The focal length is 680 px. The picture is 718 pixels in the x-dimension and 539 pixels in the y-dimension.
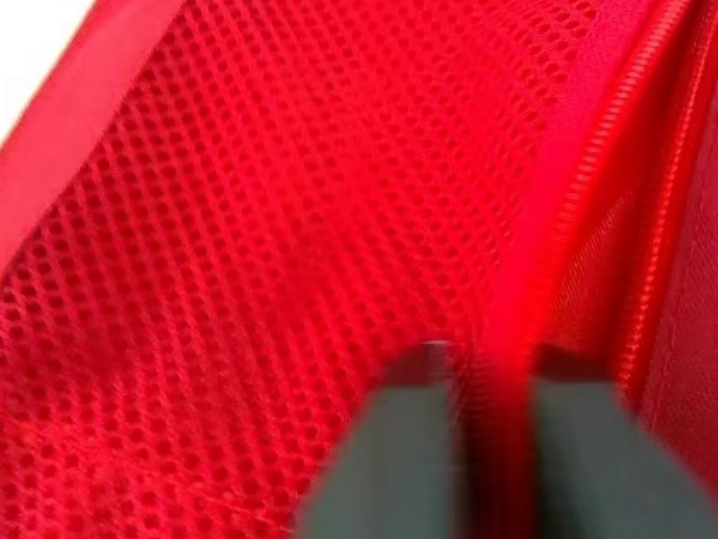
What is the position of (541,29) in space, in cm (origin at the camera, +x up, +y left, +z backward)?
(4.1, -3.2, -11.5)

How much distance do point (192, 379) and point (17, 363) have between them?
0.094ft

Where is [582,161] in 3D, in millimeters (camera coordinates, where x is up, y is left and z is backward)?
(15, -32, -94)

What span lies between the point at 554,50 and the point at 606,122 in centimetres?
2.2

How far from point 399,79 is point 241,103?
0.030 m

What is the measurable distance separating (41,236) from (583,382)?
3.74 inches

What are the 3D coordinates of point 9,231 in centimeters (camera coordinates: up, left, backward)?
(0.6, 6.1, -12.4)

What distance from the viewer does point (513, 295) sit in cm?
8.9

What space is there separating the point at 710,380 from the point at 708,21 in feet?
0.197

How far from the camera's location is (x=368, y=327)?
0.103m

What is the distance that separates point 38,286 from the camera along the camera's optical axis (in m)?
0.114

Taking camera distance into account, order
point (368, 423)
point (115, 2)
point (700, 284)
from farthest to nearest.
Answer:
point (115, 2) > point (700, 284) > point (368, 423)

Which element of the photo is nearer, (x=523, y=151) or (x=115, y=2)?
(x=523, y=151)

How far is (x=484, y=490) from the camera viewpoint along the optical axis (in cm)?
7.8

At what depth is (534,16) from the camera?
0.117 m

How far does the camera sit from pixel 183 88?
130mm

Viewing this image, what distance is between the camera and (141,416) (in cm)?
10.4

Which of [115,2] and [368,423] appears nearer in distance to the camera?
[368,423]

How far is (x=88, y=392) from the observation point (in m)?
0.107

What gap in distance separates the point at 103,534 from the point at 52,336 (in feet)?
0.109

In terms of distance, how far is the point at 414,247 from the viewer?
106 mm

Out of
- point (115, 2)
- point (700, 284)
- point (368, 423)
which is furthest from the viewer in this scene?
point (115, 2)
